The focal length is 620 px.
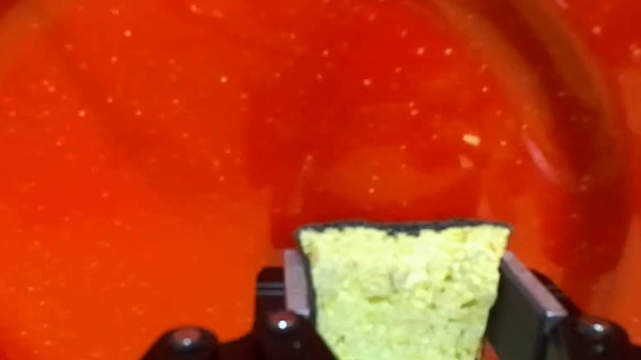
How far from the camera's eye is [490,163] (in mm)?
163

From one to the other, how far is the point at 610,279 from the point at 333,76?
0.093m

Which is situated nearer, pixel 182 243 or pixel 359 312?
pixel 359 312

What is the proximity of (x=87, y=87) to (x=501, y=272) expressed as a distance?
11.5cm

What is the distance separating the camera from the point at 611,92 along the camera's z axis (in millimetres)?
149

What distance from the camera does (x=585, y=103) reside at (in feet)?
0.500

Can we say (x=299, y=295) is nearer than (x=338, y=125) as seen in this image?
Yes

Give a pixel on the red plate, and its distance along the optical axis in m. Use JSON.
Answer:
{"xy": [103, 161], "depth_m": 0.164}

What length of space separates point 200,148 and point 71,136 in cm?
3.4

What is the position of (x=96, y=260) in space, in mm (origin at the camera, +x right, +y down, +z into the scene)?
(-66, 24, 178)

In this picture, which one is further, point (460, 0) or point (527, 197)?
point (527, 197)

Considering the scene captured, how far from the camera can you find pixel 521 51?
5.89 inches

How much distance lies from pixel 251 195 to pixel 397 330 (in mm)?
52

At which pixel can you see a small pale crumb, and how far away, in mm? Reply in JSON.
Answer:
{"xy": [470, 139], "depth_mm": 160}

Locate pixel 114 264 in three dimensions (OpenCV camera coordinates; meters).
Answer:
(-0.061, 0.025, 0.178)

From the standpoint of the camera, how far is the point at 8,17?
147mm

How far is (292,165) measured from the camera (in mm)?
163

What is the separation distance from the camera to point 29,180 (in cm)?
16.7

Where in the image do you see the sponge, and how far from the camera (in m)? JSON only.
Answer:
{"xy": [401, 322], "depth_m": 0.153}

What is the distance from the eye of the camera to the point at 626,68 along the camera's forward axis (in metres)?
0.147
